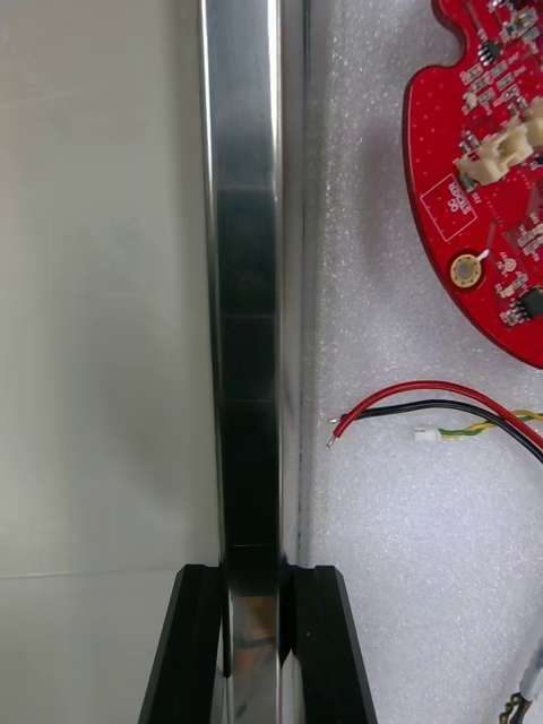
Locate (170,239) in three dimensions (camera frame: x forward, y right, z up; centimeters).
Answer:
(9.6, -2.0, 2.6)

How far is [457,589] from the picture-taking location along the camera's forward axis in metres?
0.120

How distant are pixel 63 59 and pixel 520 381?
0.118 m

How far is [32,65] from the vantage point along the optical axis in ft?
0.280

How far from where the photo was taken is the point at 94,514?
0.383 ft

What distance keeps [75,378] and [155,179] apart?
0.161ft

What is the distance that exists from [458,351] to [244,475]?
0.057 meters

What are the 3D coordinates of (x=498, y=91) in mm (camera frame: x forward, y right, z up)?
(72, 39, 44)

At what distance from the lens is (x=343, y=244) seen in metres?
0.093

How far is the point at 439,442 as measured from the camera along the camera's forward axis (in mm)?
107

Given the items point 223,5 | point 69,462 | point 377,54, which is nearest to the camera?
point 223,5

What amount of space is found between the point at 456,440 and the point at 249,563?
0.057 metres

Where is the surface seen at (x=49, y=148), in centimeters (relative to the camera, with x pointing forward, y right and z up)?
(9.0, -4.3, 4.3)

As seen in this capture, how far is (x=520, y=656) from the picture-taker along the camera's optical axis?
0.128 meters

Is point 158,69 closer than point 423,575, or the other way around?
point 158,69

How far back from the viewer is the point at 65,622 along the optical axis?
0.128 m

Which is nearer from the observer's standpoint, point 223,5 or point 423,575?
point 223,5

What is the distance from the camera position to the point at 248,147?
64 mm

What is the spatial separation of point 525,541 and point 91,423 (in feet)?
0.380

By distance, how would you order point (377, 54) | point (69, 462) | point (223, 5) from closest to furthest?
point (223, 5)
point (377, 54)
point (69, 462)

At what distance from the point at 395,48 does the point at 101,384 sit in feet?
0.305

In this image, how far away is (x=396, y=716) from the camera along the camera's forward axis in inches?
5.25
